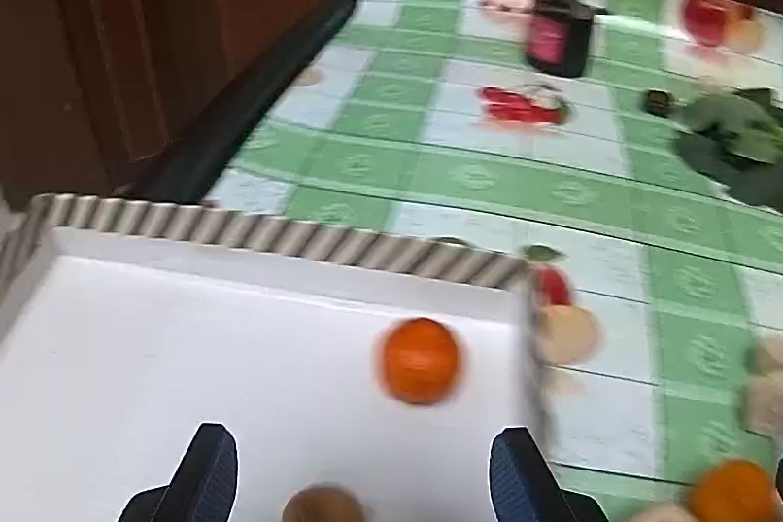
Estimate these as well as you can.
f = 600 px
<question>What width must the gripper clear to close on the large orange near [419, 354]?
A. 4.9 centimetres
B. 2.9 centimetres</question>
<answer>B.</answer>
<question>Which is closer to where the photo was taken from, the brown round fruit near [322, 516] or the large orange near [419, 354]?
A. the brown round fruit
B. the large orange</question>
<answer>A.</answer>
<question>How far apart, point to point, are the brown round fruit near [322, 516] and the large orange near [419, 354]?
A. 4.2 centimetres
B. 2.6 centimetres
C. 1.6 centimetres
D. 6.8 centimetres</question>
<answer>D.</answer>
